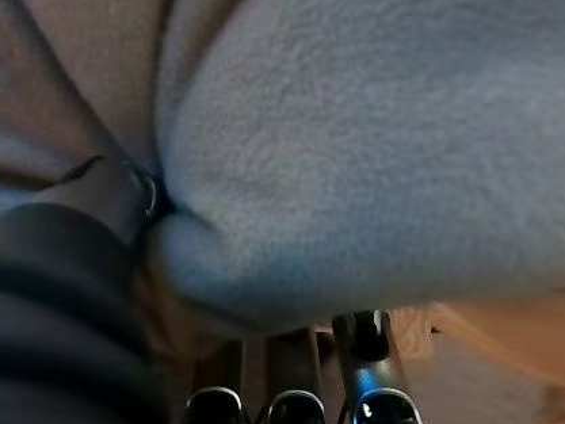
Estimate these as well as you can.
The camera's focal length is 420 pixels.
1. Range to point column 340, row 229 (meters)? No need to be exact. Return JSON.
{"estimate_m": 0.07}
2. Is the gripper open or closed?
Can't tell from this view.
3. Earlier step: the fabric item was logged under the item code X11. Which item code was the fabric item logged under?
It was logged under the item code X11.
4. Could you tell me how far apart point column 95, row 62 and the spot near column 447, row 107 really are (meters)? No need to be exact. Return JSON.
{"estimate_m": 0.07}
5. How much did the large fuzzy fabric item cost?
Can't tell from the photo.
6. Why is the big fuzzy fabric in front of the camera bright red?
It isn't bright red; it's a blue-grey colour.
